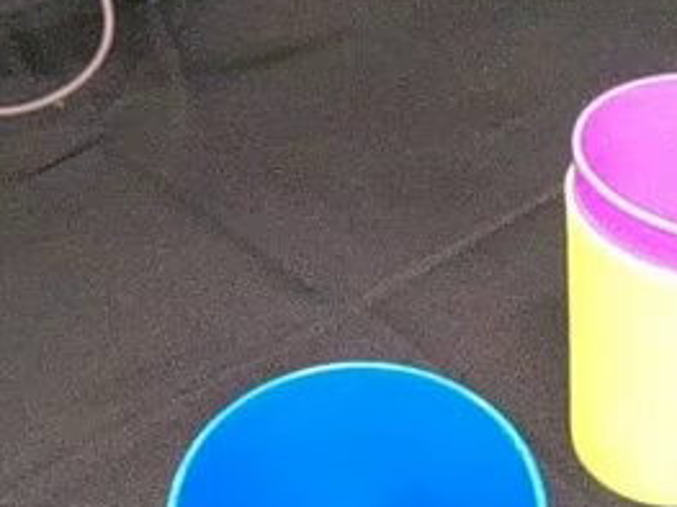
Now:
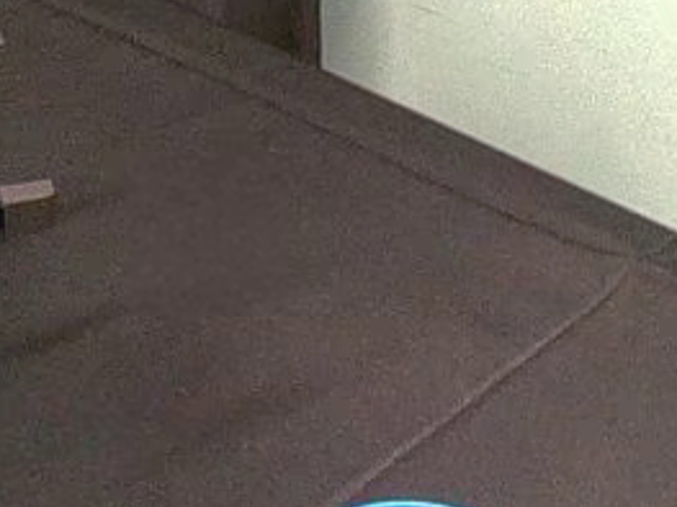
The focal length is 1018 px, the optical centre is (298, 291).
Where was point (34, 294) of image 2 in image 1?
[252, 23]
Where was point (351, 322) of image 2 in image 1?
[571, 48]
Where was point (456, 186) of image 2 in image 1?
out of view
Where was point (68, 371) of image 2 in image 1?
[290, 80]
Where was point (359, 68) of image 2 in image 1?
out of view
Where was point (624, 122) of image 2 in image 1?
out of view
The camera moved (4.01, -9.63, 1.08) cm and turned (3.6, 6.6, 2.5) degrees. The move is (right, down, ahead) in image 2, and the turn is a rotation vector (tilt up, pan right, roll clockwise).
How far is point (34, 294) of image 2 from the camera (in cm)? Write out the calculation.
In image 1: (252, 23)
Lens distortion: small
Corrected for the turn = (252, 23) rotated by (-3.6, -6.6, -2.5) degrees = (125, 92)
Shift in y = 92 - 294 = -202 px
Pixels from centre = 92 - 291 = -199 px
Depth = (focal length · move down - pixels from centre · move ahead) / shift = (1018 · (-9.63) - (-199) · 1.08) / (-202) = (-9803.34 - (-214.92)) / (-202) = -9588.42 / (-202) = 47.5 cm
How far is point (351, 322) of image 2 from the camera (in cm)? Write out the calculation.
In image 1: (571, 48)
Lens distortion: small
Corrected for the turn = (571, 48) rotated by (-3.6, -6.6, -2.5) degrees = (437, 111)
Shift in y = 111 - 322 = -211 px
Pixels from centre = 111 - 291 = -180 px
Depth = (focal length · move down - pixels from centre · move ahead) / shift = (1018 · (-9.63) - (-180) · 1.08) / (-211) = (-9803.34 - (-194.4)) / (-211) = -9608.94 / (-211) = 45.5 cm
